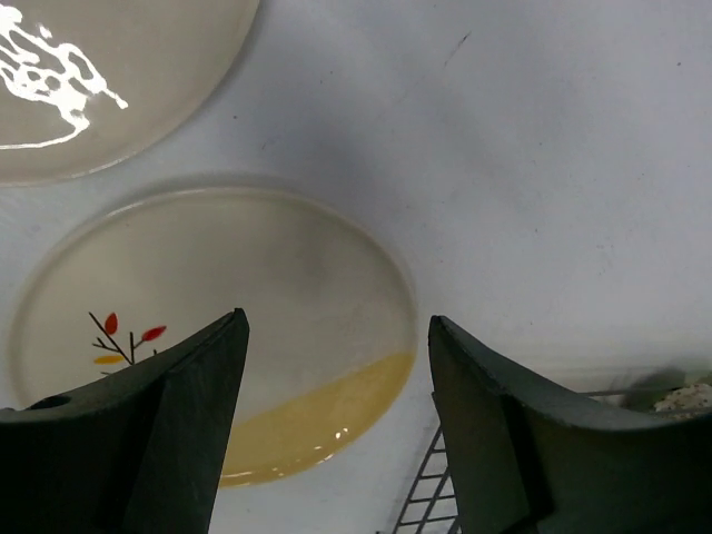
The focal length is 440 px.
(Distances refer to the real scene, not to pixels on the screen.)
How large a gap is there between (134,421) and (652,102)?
0.28 metres

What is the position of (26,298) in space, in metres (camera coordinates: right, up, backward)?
(-0.146, -0.013, -0.192)

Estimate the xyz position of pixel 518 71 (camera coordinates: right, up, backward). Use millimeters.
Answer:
(77, 92, -201)

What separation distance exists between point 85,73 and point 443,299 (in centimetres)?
20.6

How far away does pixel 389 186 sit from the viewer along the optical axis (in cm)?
21.5

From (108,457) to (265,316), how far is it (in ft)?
0.55

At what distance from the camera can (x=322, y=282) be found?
0.765ft

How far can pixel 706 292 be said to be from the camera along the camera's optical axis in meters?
0.33

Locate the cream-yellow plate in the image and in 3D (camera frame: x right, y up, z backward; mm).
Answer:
[256, 289], at (-50, -10, -224)

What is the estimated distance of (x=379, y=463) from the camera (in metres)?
0.33

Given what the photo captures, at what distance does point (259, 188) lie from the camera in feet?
0.65

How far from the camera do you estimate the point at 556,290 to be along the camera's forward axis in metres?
0.28

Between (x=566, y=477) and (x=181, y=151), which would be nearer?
(x=566, y=477)

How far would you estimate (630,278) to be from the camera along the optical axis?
297 mm

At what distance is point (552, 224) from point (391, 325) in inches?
4.41

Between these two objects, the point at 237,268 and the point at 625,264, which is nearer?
the point at 237,268

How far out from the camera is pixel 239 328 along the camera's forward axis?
0.469 ft

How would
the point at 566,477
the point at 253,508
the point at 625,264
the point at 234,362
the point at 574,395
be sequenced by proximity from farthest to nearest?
1. the point at 253,508
2. the point at 625,264
3. the point at 234,362
4. the point at 574,395
5. the point at 566,477
